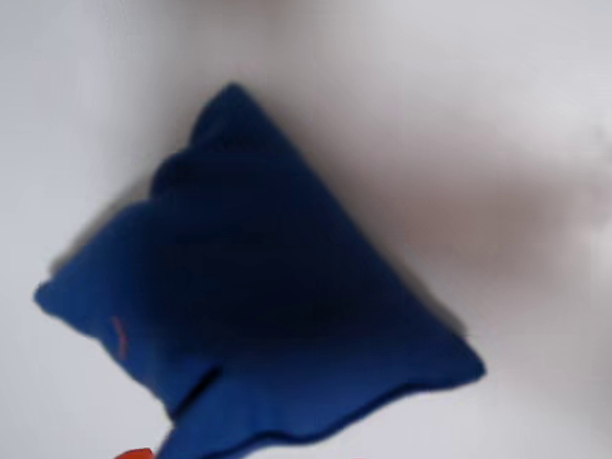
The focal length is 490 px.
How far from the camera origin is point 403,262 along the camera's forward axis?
15.0 cm

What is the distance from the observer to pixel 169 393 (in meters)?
0.154

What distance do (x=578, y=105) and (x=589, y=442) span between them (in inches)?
4.20

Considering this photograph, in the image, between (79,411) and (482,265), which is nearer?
(482,265)

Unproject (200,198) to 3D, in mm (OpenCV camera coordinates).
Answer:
(-30, -9, 144)

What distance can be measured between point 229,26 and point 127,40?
3.1 centimetres

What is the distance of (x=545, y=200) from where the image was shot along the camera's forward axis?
13.5 cm

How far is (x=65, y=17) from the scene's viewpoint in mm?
146

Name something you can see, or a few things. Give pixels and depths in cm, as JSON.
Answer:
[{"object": "bag", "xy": [252, 308], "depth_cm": 14.4}]

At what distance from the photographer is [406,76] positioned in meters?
0.132

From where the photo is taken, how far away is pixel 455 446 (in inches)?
6.66

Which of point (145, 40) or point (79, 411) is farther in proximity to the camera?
point (79, 411)

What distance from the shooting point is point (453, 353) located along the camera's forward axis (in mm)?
145

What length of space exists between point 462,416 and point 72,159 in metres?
0.153

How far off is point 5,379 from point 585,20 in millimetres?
239

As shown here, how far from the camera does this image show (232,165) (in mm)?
143

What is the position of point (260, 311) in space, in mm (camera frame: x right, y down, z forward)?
(-13, 24, 144)
